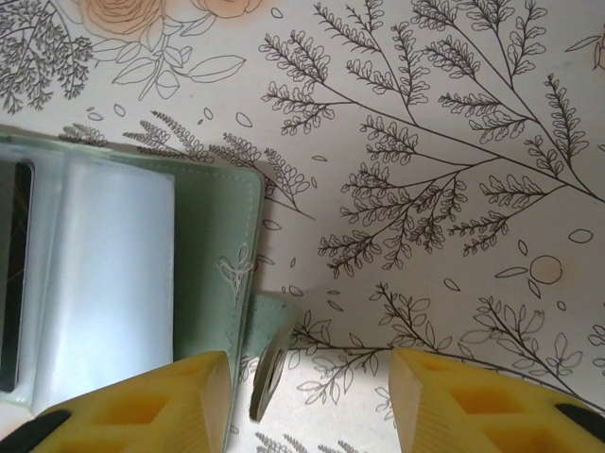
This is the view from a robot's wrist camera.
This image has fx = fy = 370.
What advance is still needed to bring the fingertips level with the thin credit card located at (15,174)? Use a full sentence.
For the fingertips to be even with the thin credit card located at (15,174), the arm must advance 5.6 cm.
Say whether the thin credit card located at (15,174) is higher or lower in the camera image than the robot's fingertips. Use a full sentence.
The thin credit card located at (15,174) is higher in the camera image.
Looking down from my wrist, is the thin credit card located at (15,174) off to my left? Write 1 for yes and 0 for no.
1
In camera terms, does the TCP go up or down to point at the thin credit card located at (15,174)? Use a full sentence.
The gripper, to aim squarely at the thin credit card located at (15,174), must move in the image up.
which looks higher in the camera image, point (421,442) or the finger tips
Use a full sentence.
In the camera image, the finger tips appear higher than point (421,442).
